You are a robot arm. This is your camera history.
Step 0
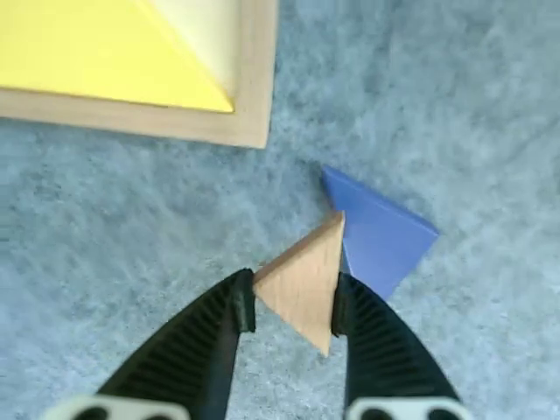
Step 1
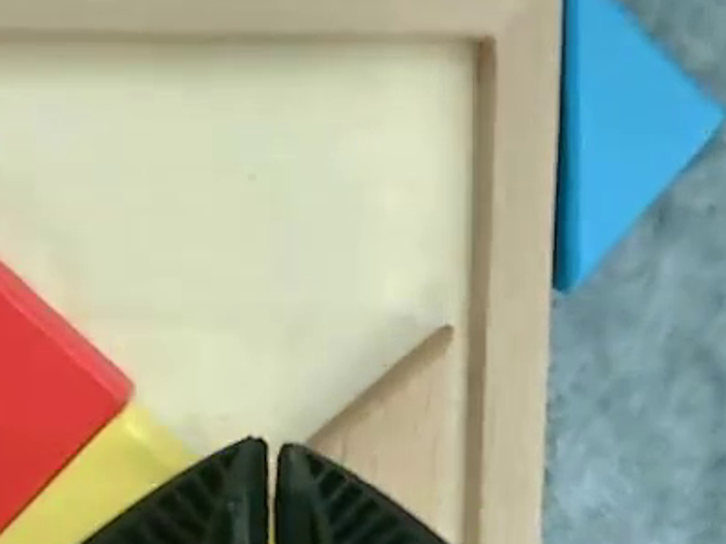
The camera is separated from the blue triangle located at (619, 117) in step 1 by 0.129m.
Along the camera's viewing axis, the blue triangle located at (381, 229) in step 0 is 0.143m out.
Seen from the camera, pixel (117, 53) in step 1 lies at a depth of 0.126m.
